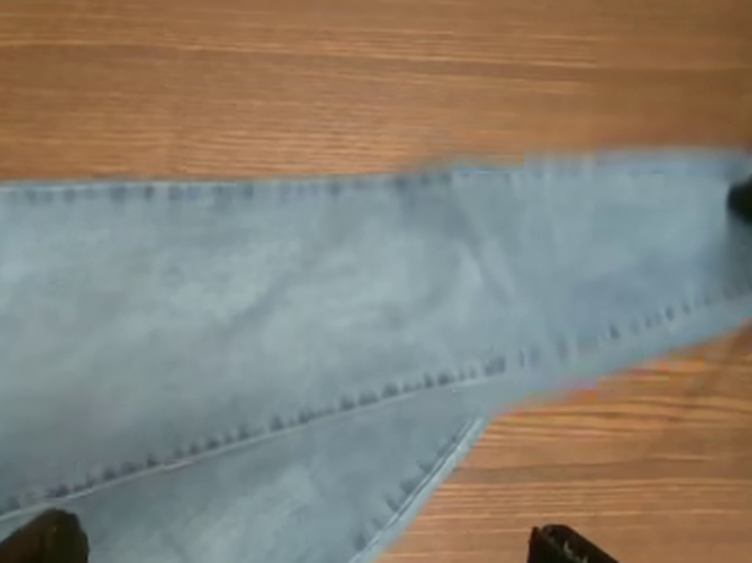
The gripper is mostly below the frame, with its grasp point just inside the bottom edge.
lateral correction for the jeans at pixel [151, 336] (centimetres) ... left by 10.1
the jeans at pixel [151, 336] z distance from camera (centimetres) ... 46.4
